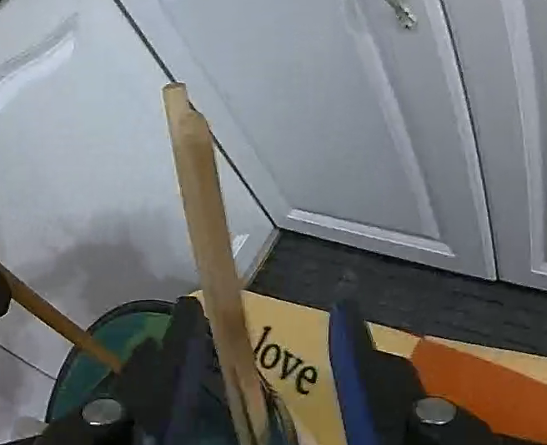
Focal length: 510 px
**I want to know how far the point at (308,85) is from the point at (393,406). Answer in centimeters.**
56.5

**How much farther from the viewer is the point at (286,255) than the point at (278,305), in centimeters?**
67.1

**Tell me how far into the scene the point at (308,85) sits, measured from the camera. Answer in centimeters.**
61.2

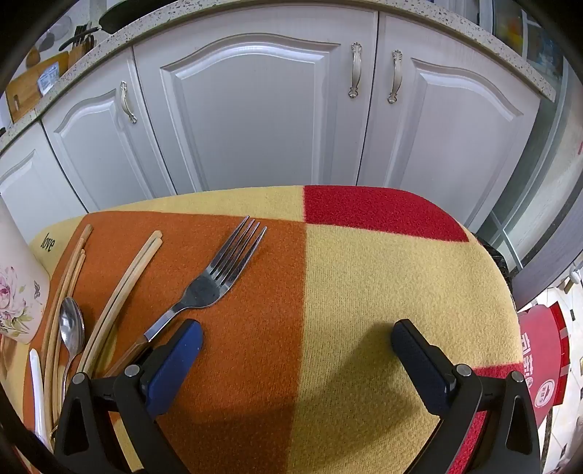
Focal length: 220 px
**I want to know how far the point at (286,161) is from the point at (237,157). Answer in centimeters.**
10.4

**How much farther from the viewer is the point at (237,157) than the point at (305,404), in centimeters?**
34.3

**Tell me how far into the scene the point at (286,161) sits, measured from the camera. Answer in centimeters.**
43.7

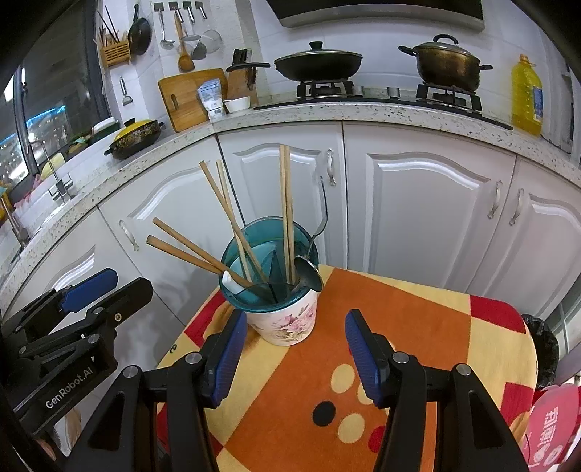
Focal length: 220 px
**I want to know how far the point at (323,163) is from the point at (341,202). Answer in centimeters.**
12.6

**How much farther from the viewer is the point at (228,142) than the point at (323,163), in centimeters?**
10.0

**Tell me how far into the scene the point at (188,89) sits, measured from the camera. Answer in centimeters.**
71.0

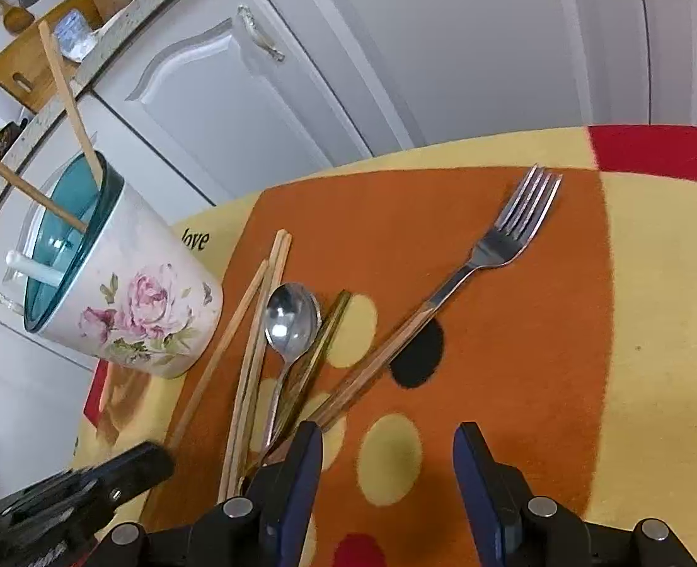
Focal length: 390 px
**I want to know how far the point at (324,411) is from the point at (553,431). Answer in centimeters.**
10.7

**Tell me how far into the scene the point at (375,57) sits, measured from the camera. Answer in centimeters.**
46.7

